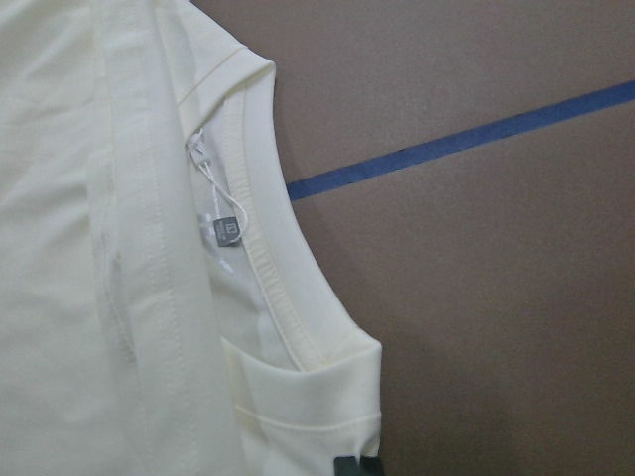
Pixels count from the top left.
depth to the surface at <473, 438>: 0.178 metres
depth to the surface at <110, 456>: 0.192 metres
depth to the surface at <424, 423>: 0.182 metres
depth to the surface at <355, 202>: 0.220 metres
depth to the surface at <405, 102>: 0.236 metres
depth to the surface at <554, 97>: 0.224 metres
